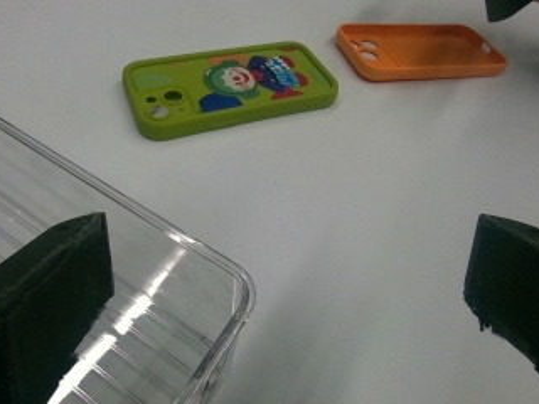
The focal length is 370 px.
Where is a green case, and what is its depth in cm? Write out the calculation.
Position in the image: (213, 90)
Edges: (129, 103), (331, 74)
Size in pixels = √((331 - 129)² + (103 - 74)²) = 204 px
Actual size ≈ 15.0 cm
Distance from the camera = focal length · actual size / size in pixels = 370 · 15.0 / 204 = 27.2 cm
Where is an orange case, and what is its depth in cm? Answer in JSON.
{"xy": [393, 51], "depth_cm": 33.5}
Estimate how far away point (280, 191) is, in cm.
22.0
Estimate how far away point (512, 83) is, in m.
0.330
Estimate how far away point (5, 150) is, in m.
0.216
